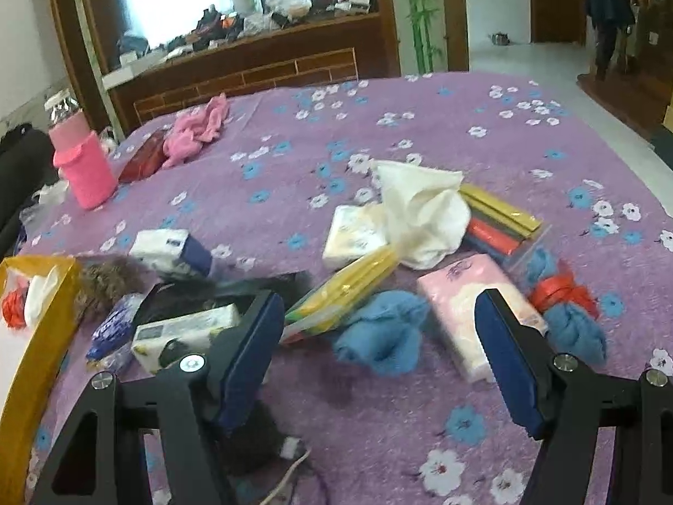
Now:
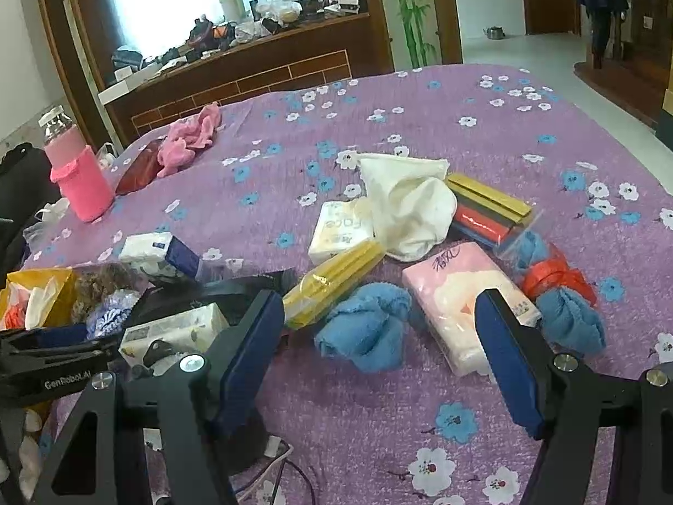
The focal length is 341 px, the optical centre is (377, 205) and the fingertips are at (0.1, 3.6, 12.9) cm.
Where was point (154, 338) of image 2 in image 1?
[169, 337]
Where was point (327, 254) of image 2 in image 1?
[343, 259]
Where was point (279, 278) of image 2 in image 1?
[292, 280]
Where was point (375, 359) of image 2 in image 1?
[391, 365]
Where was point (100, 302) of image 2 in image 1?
[104, 295]
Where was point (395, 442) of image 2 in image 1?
[407, 444]
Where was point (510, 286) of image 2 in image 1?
[520, 299]
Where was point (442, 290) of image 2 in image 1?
[456, 300]
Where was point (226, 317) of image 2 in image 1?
[241, 319]
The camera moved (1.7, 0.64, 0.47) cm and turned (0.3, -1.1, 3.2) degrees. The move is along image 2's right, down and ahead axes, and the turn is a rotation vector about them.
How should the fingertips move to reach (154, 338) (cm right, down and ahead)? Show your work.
In image 1: (169, 337)
Lens distortion: too large to triangulate
Estimated depth: about 15.2 cm
Right of the camera: about -12.7 cm
Down from the camera: about 7.5 cm
Offset = (right, down, depth) - fingertips = (-12.7, 7.5, 15.2) - (0.1, 3.6, 12.9) = (-12.8, 3.9, 2.3) cm
Between the fingers? no
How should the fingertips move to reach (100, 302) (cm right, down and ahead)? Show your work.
In image 1: (104, 295)
Lens distortion: too large to triangulate
Estimated depth: about 21.7 cm
Right of the camera: about -24.5 cm
Down from the camera: about 8.5 cm
Offset = (right, down, depth) - fingertips = (-24.5, 8.5, 21.7) - (0.1, 3.6, 12.9) = (-24.6, 4.9, 8.8) cm
Between the fingers? no
